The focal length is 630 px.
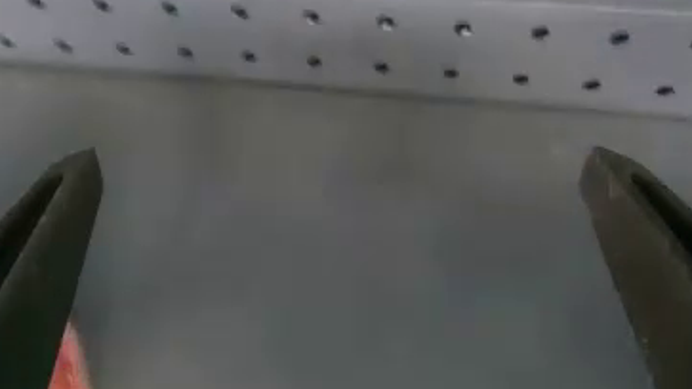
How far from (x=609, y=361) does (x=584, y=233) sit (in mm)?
45

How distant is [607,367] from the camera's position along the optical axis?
0.686 feet

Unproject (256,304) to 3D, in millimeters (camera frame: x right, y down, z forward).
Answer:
(-31, 37, 214)

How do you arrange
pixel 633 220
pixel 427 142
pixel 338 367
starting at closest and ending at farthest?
pixel 633 220
pixel 338 367
pixel 427 142

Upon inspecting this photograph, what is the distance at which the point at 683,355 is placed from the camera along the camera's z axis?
0.096m

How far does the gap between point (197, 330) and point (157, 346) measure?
1.4 centimetres

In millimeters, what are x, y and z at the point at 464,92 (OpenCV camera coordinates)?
(44, -39, 251)

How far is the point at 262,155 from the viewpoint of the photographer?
0.245m

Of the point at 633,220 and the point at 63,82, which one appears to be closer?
the point at 633,220

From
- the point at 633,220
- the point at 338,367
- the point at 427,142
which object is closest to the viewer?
the point at 633,220

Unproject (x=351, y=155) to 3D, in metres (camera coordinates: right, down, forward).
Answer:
(0.001, -0.015, 0.246)

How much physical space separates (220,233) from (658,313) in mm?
156

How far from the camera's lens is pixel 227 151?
0.802ft

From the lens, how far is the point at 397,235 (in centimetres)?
22.9

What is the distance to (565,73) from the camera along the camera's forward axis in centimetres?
23.6

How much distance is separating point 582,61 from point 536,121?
32 mm

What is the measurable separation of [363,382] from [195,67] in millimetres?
140

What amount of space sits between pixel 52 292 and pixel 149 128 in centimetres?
16.1

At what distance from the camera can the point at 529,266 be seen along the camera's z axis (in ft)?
0.741

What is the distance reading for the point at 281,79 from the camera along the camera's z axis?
10.10 inches

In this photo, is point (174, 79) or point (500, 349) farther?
point (174, 79)

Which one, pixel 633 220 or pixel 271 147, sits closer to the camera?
pixel 633 220

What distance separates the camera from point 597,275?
0.738 ft
